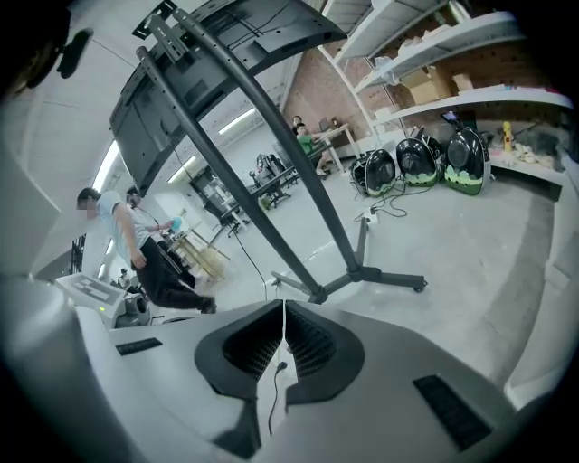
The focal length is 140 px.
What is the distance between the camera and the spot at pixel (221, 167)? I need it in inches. Maybe 14.1 in.
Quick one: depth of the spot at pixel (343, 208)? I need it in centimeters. 130.6 cm from the camera.
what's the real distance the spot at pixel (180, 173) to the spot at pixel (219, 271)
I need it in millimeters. Looks like 3792 mm.
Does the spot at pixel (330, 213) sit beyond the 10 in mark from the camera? yes
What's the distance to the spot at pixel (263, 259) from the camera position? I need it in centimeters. It's 141.2 cm away.
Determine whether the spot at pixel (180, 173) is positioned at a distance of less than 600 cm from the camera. yes
